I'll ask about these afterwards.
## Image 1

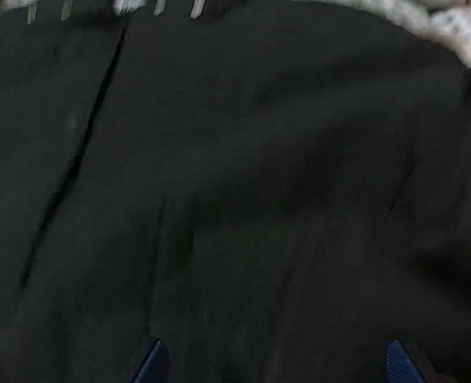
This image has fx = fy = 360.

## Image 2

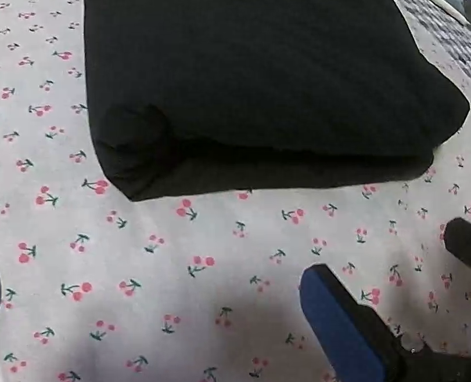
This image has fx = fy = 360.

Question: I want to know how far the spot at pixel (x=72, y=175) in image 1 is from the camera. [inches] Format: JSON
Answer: {"value_in": 9.4}

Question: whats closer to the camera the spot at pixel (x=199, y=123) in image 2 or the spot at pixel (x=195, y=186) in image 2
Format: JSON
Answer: {"value": "spot at pixel (x=199, y=123) in image 2"}

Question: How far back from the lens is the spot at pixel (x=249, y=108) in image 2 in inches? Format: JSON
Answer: {"value_in": 8.0}

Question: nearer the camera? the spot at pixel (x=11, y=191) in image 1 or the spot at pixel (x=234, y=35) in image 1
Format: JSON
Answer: {"value": "spot at pixel (x=11, y=191) in image 1"}

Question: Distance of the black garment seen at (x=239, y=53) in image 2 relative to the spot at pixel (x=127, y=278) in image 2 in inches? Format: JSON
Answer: {"value_in": 6.1}

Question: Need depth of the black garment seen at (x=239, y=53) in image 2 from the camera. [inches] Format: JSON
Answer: {"value_in": 8.3}

